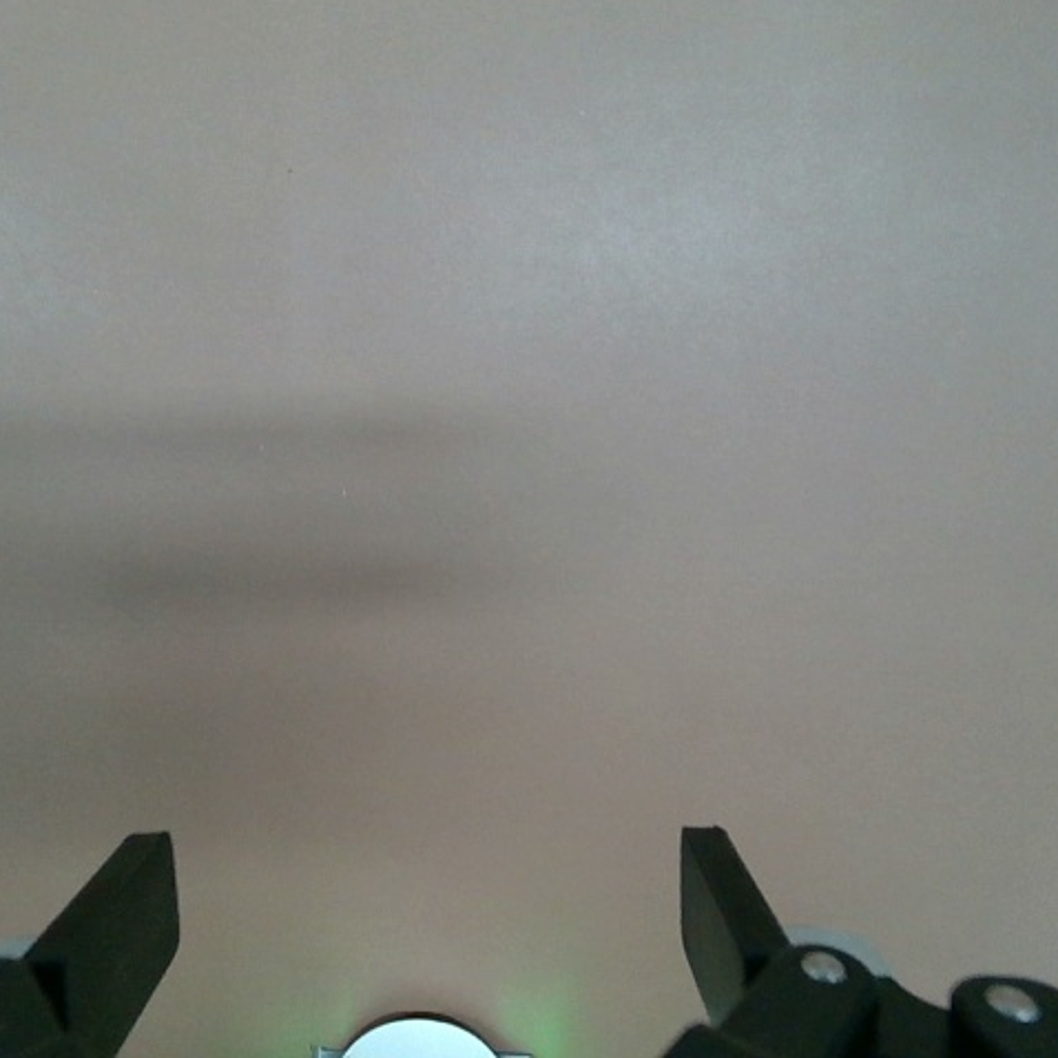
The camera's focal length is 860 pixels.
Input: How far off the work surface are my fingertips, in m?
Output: 0.45 m
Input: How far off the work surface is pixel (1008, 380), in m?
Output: 0.00 m
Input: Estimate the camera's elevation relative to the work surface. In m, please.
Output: 0.59 m
